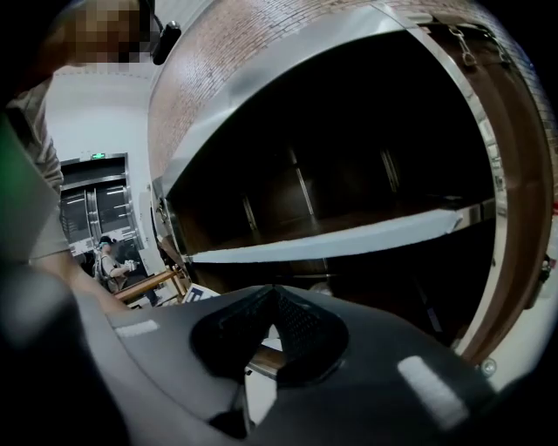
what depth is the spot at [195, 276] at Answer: Roughly 0.451 metres from the viewpoint.
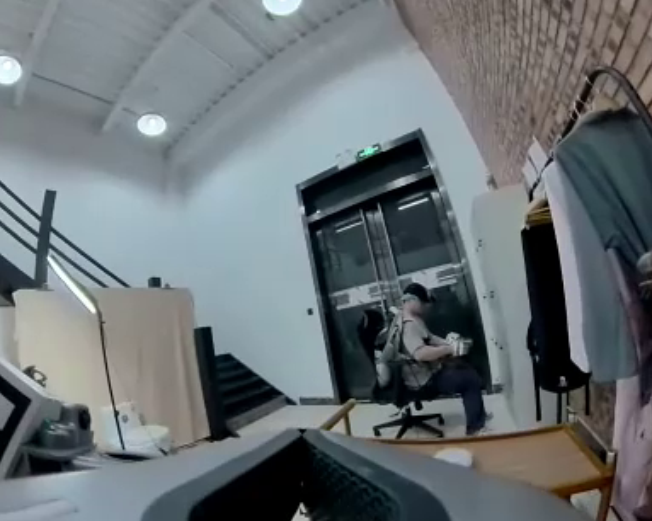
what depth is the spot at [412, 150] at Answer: Roughly 3.391 metres from the viewpoint.
